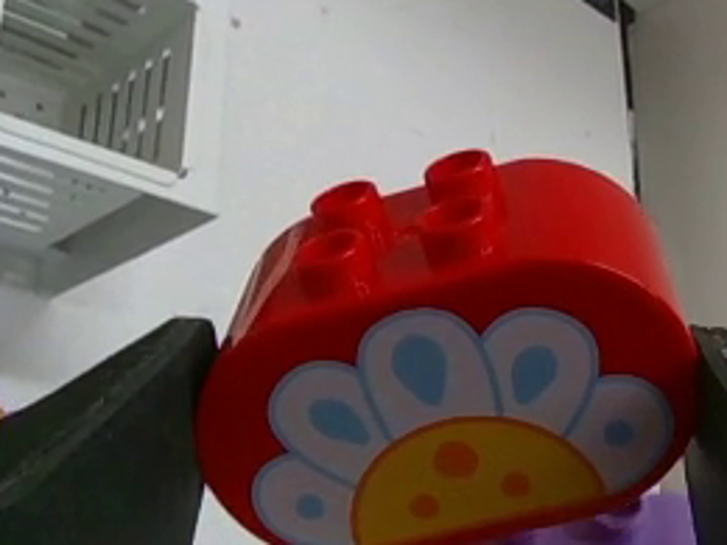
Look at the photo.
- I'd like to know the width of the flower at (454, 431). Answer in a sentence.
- Edge to edge, the flower at (454, 431) spans 44 mm.
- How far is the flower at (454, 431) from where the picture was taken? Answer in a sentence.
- The camera depth at the flower at (454, 431) is 135 mm.
